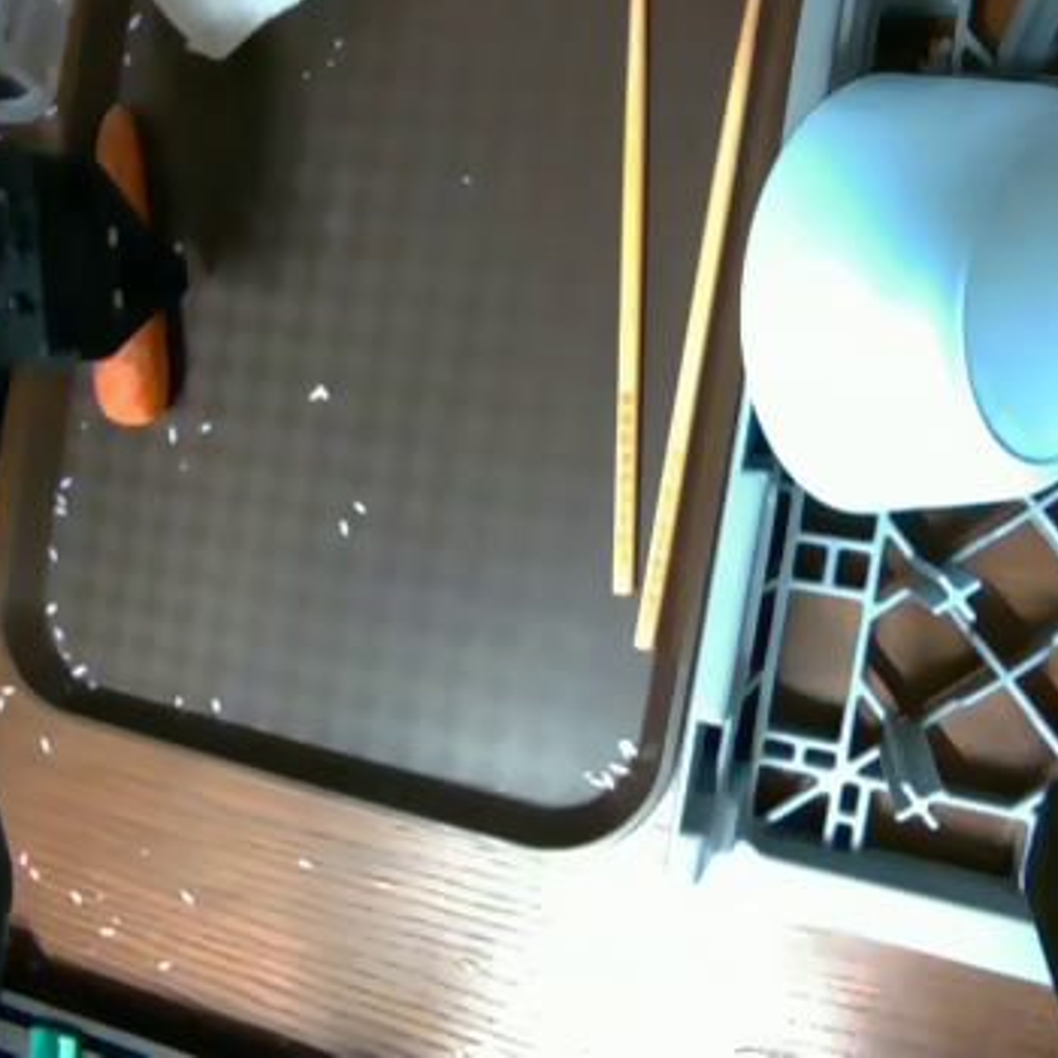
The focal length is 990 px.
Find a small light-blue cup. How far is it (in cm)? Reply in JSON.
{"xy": [938, 288], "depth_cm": 21.3}
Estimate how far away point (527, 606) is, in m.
0.367
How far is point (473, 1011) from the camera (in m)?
0.375
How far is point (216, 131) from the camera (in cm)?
40.7
